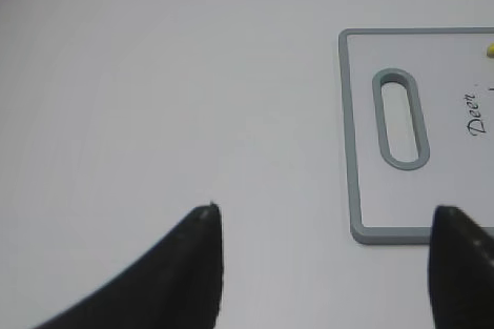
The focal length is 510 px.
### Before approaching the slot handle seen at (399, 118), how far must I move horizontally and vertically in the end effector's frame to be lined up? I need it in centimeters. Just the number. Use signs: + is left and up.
-6.9, -9.2

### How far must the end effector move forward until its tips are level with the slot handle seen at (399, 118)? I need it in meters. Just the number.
0.314

